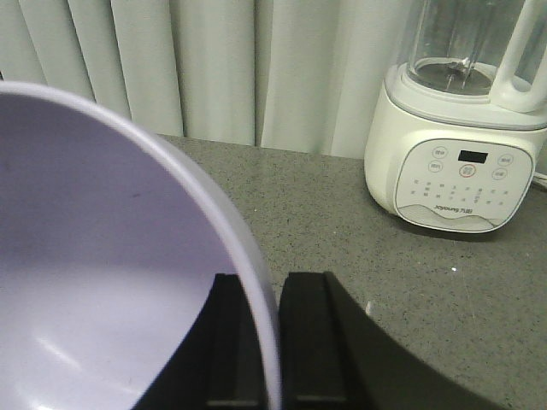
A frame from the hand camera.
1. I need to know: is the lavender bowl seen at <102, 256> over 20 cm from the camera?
nope
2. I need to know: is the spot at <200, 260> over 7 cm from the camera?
yep
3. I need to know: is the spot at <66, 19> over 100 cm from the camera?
nope
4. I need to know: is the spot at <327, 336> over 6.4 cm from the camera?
yep
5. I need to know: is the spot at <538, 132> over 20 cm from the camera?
yep
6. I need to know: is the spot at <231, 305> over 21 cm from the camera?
nope
